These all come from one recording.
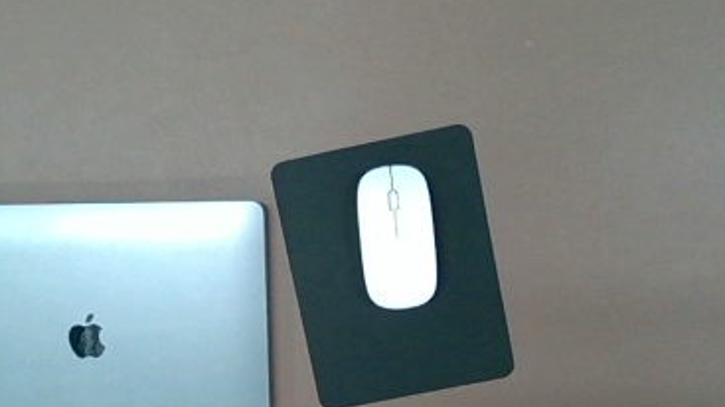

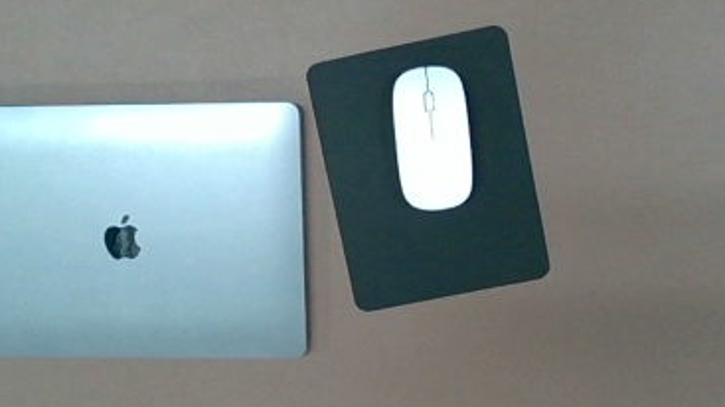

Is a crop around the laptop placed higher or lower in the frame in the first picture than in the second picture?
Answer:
lower
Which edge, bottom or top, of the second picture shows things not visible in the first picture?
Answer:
bottom
